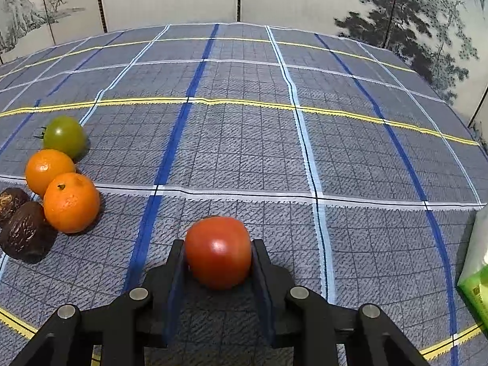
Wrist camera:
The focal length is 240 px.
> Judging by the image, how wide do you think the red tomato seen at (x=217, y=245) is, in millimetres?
about 29 millimetres
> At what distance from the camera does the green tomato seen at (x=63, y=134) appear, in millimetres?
about 157 millimetres
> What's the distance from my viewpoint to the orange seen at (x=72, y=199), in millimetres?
about 122 millimetres
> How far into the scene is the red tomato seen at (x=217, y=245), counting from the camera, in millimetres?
about 101 millimetres
